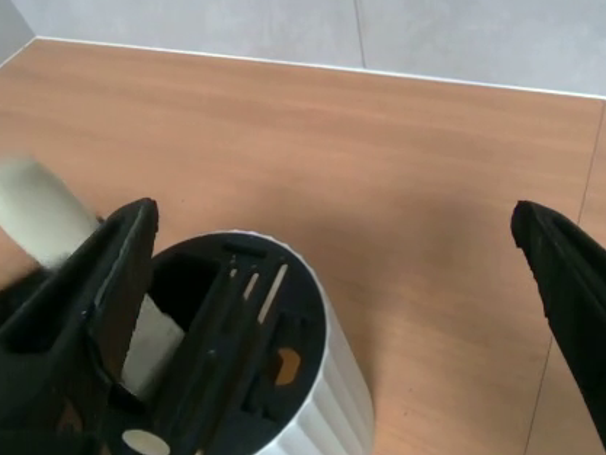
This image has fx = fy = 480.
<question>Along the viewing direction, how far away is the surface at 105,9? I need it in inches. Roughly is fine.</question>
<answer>About 33in.</answer>
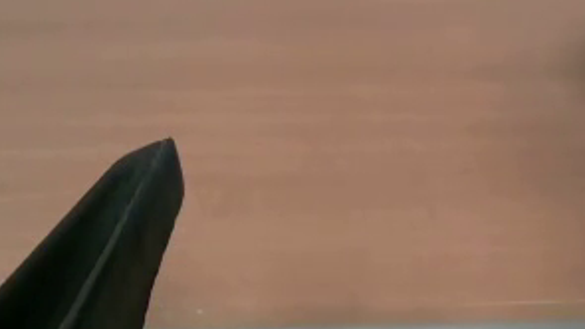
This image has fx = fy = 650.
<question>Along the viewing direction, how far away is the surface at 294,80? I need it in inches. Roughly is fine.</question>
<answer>About 22in.</answer>
